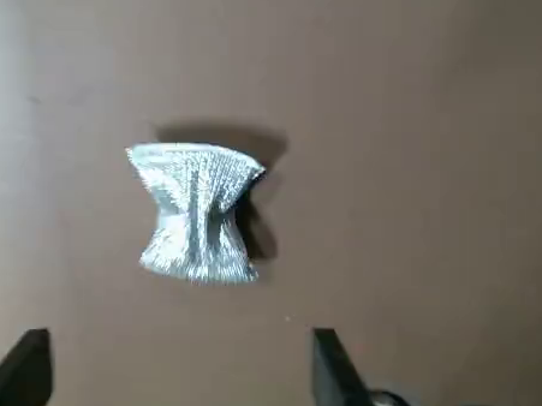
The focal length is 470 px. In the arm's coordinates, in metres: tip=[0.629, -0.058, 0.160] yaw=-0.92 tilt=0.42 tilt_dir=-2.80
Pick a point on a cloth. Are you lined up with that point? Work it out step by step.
Cloth: pixel (196, 208)
Spot straight below the gripper: (231, 135)
Gap right in the picture ≈ -0.020 m
Gap up in the picture ≈ -0.043 m
Picture right, in the arm's axes = (cos(yaw), sin(yaw)) = (cos(-0.92), sin(-0.92)) = (0.606, -0.796)
Picture up, in the arm's axes = (-sin(yaw), cos(yaw)) = (0.796, 0.606)
Move = gap right * picture right + gap up * picture up = -0.020 * (0.606, -0.796) + (-0.043) * (0.796, 0.606) = (-0.046, -0.010) m
Target = tip + move = (0.629, -0.058) + (-0.046, -0.010) = (0.583, -0.068) m
Distance to move = sqrt((-0.046)^2 + (-0.010)^2) = 0.047 m
Lined up (within 0.02 m)? 0.047 >= 0.02, so no
